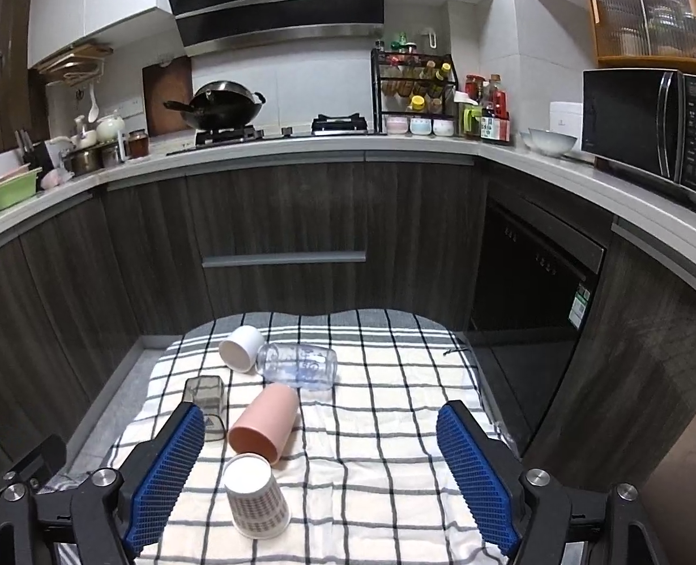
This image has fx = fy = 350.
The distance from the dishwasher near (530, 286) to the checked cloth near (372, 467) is 63.5 cm.
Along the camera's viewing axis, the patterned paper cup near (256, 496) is 28.4 cm out.
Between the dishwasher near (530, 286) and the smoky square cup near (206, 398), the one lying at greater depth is the dishwasher.
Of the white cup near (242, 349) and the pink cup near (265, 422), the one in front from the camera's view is the pink cup.
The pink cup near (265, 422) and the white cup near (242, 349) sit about 18.4 cm from each other.
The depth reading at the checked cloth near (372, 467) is 40.9 cm.
